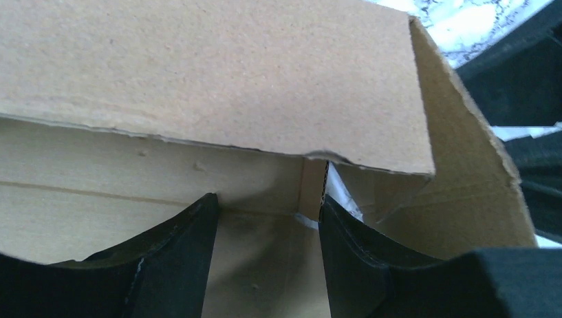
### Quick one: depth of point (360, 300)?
Approximately 7.1cm.

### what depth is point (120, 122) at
Approximately 7.0cm.

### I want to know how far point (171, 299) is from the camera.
Approximately 8.4cm.

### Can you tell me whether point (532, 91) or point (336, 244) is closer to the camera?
Point (336, 244).

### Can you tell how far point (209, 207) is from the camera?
Approximately 12.8cm.

